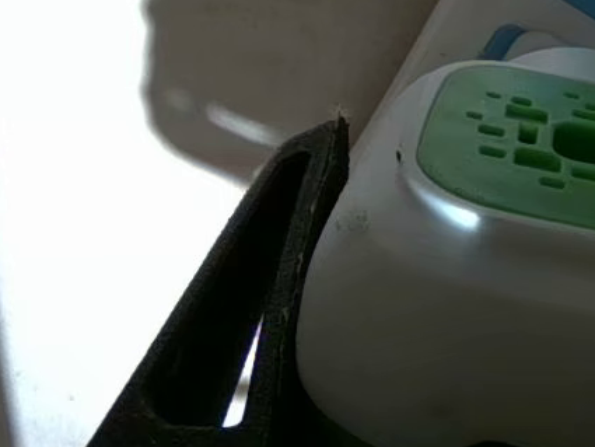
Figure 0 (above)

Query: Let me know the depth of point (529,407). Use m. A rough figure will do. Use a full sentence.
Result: From where the picture was taken, point (529,407) is about 0.08 m away.
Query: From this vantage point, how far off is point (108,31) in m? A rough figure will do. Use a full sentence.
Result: The camera is separated from point (108,31) by 0.19 m.
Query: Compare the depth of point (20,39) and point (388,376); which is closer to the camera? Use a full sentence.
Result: The nearer to the camera, of point (20,39) and point (388,376), is point (388,376).
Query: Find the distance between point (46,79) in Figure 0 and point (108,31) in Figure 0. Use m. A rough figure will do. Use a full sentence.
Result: The 3D distance between point (46,79) in Figure 0 and point (108,31) in Figure 0 comes to 0.02 m.
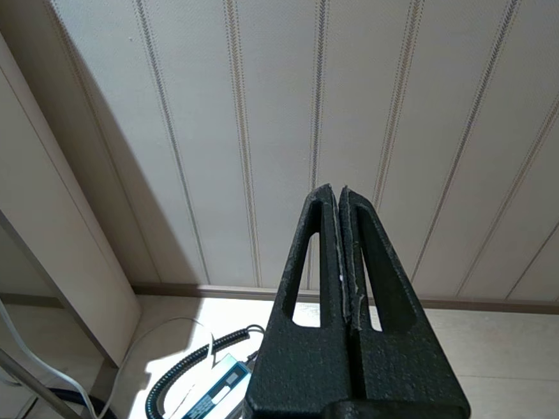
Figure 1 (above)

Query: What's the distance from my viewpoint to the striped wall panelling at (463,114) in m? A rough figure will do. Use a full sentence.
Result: Along the camera's viewing axis, the striped wall panelling at (463,114) is 0.63 m out.
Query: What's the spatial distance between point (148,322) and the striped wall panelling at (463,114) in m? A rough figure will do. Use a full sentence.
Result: Between point (148,322) and the striped wall panelling at (463,114), the distance is 0.88 m.
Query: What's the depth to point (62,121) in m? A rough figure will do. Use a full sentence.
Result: Along the camera's viewing axis, point (62,121) is 0.73 m out.
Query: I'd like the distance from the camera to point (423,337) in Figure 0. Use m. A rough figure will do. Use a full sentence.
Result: Point (423,337) in Figure 0 is at a depth of 0.08 m.
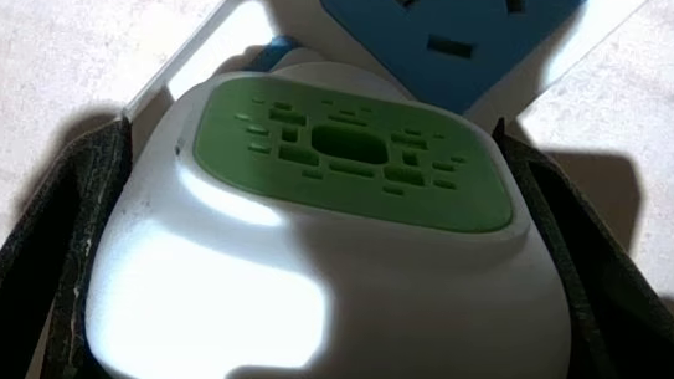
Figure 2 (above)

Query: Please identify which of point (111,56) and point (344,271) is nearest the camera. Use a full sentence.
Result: Of point (111,56) and point (344,271), the camera is closer to point (344,271).
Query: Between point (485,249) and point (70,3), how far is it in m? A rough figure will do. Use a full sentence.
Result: Going straight from point (70,3) to point (485,249) covers 0.13 m.
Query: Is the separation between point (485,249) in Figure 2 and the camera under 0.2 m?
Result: yes
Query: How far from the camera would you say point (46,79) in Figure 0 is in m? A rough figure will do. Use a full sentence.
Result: The range from the camera to point (46,79) in Figure 0 is 0.20 m.
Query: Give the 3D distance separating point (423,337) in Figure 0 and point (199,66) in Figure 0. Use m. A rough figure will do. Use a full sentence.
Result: The estimated distance from point (199,66) in Figure 0 to point (423,337) in Figure 0 is 0.12 m.
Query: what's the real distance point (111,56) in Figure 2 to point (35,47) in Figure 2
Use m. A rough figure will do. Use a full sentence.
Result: Going straight from point (111,56) in Figure 2 to point (35,47) in Figure 2 covers 0.02 m.
